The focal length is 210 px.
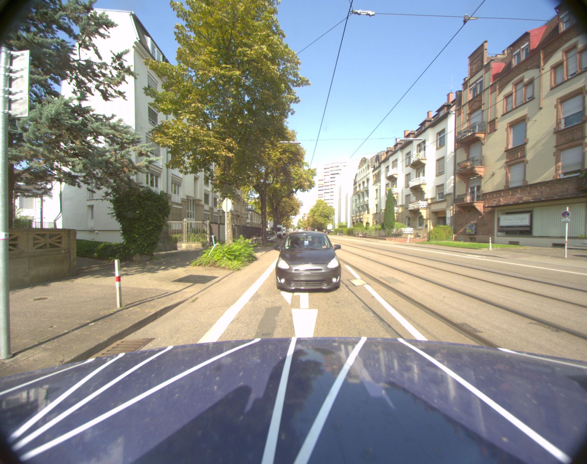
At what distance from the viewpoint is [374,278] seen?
676 centimetres

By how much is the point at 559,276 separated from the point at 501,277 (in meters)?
2.64

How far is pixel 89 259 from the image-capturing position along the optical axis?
9.82 meters

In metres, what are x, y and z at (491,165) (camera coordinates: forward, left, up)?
(20.00, -19.13, 6.61)

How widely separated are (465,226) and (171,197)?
105 ft

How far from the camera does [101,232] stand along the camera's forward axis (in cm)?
1921

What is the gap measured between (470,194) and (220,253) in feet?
88.1

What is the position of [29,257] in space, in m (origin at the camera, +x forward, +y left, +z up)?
(5.12, 6.59, -0.58)

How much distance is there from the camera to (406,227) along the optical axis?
3104 cm

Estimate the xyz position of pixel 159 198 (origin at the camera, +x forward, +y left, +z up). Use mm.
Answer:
(9244, 6077, 1598)

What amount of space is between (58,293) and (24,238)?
1.54 meters

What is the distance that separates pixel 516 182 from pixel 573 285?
17.2m

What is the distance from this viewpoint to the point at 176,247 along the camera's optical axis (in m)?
16.4

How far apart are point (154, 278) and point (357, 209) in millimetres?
59685

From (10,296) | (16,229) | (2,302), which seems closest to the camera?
(2,302)

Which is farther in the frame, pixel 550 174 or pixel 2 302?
pixel 550 174

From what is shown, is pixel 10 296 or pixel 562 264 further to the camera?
pixel 562 264

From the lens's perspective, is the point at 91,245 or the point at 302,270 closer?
the point at 302,270

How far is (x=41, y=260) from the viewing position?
5.37 m

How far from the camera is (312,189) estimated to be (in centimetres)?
3438

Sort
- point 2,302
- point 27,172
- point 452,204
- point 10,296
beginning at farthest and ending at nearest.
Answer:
point 452,204 → point 10,296 → point 2,302 → point 27,172

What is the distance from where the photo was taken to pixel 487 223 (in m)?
20.5

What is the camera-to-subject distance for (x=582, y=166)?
13.8m
